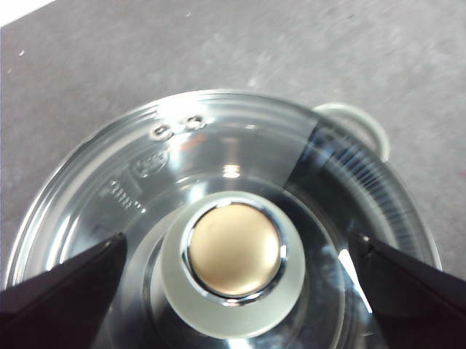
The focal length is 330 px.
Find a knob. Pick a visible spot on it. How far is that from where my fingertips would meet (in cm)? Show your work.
Where the fingertips would meet: at (238, 241), depth ≈ 13.3 cm
Knob: at (233, 251), depth ≈ 13.9 cm
Forward = object depth − fingertip depth = 13.9 − 13.3 = 0.6 cm
Right of the fingertips ≈ -0.2 cm
Down from the fingertips ≈ 0.5 cm
Total distance = √(forward² + right² + down²) = √(0.6² + (-0.2)² + 0.5²) = 0.8 cm
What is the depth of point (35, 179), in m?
0.355
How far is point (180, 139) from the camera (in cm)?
23.3
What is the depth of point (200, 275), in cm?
13.5
